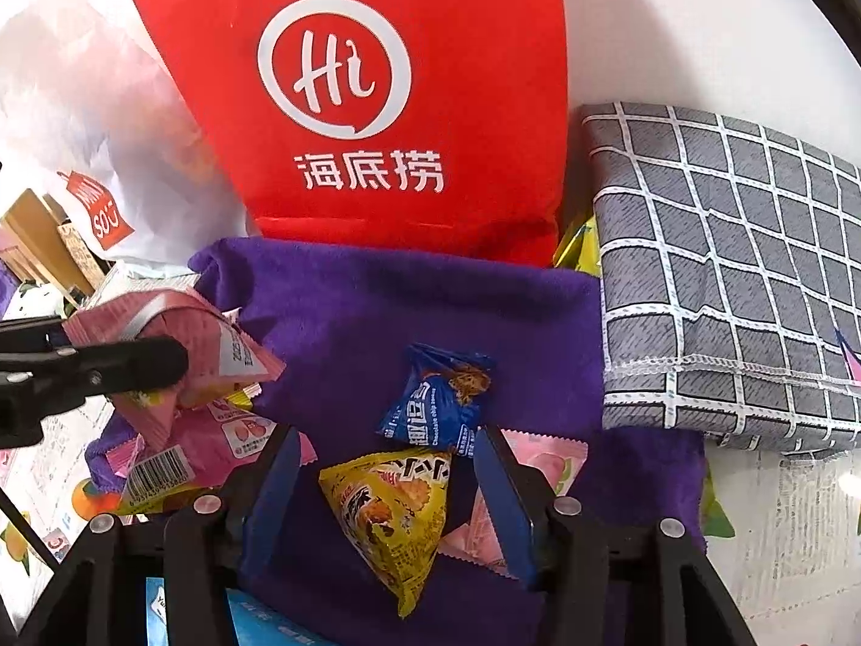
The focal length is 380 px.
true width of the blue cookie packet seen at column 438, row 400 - 4.2 cm.
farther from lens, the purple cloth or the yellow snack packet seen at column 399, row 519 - The purple cloth.
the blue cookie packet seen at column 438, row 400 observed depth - 18.8 cm.
